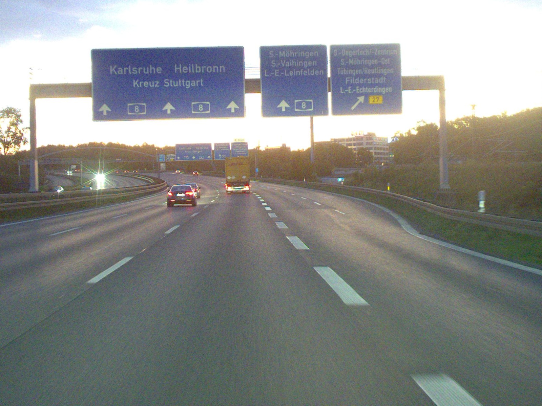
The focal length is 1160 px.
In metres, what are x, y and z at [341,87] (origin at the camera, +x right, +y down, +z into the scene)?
(4.16, -6.77, 68.59)

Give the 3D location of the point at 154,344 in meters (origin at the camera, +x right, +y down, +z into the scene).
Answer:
(-1.12, 1.35, 11.13)

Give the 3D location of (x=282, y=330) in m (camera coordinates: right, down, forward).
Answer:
(0.12, 1.34, 12.25)

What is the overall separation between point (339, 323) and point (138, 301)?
3449 millimetres

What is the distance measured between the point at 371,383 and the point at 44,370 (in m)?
2.75

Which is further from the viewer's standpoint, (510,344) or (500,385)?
(510,344)

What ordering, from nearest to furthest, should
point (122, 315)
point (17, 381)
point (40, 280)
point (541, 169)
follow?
1. point (17, 381)
2. point (122, 315)
3. point (40, 280)
4. point (541, 169)

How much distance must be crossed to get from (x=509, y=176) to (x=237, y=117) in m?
17.2

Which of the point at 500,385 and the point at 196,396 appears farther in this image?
the point at 500,385

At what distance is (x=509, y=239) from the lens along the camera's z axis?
27.1m

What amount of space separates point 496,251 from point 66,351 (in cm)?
1643

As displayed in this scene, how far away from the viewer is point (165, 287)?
17.2 metres

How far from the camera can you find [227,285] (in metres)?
17.9

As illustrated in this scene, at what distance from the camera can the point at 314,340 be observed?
37.8 ft

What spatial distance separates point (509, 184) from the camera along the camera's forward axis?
67.8 metres

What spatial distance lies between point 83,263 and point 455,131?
48720mm

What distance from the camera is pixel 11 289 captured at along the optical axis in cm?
1739

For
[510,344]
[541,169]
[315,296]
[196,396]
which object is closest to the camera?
[196,396]

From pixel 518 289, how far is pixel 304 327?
18.0 feet

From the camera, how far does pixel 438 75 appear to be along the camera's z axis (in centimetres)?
6908

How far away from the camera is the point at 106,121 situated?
224 ft

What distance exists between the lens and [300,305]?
14890 mm

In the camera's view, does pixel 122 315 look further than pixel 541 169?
No
